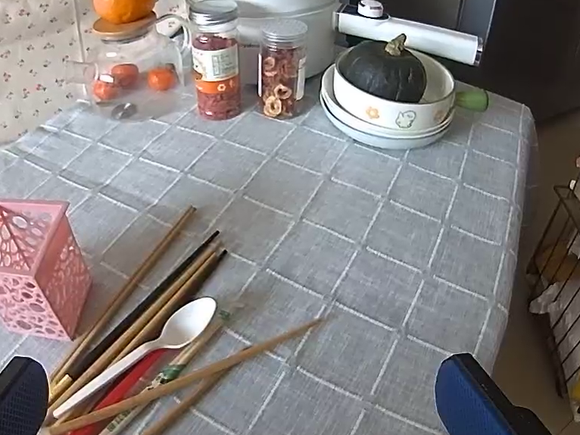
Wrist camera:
(1) If the photo were rotated 90 degrees clockwise, would the dark green squash appear above or below the shorter jar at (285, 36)?
Solution: below
(2) If the shorter jar and the dark green squash swapped places, which way would the shorter jar have to move across the image, right or left?
Solution: right
